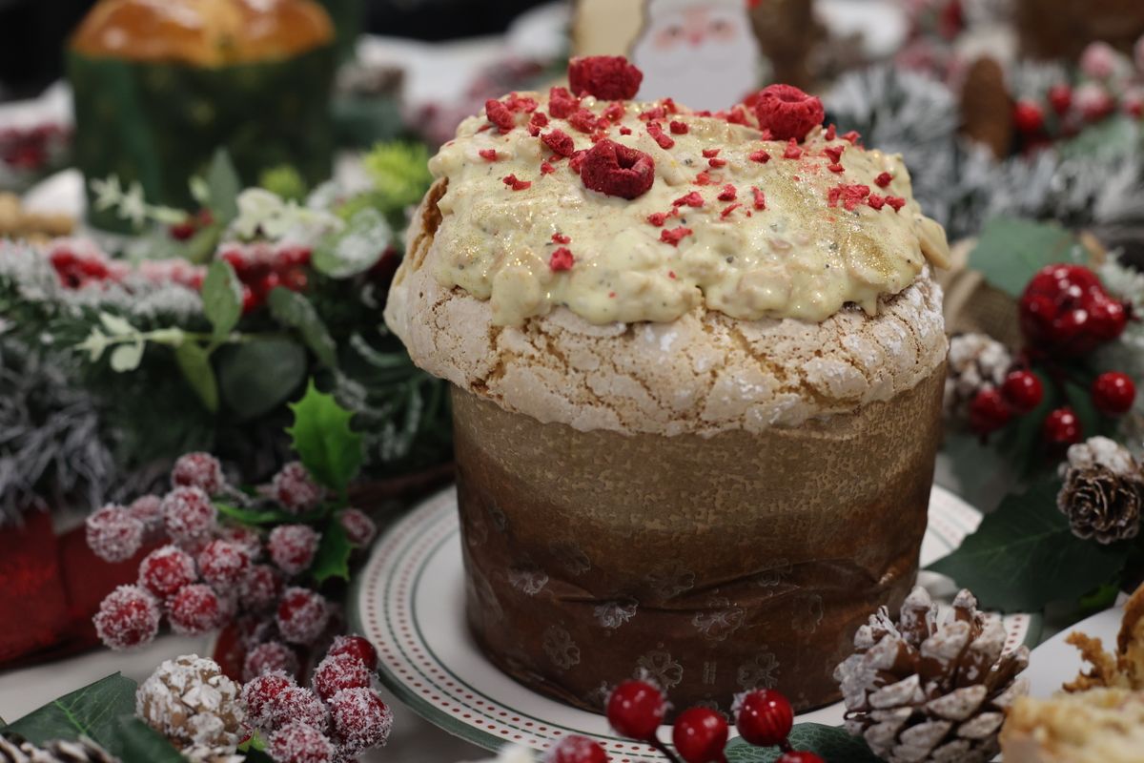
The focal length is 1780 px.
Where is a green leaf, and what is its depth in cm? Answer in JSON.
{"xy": [1031, 556], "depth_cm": 65.9}
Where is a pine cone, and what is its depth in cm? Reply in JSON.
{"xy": [972, 371], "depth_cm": 75.4}
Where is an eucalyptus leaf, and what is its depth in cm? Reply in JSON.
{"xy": [259, 376], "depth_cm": 72.3}
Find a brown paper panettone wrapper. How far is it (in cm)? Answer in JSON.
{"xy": [690, 548], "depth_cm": 59.3}
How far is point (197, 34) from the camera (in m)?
0.981
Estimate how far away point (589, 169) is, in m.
0.585
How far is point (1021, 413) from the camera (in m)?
0.736
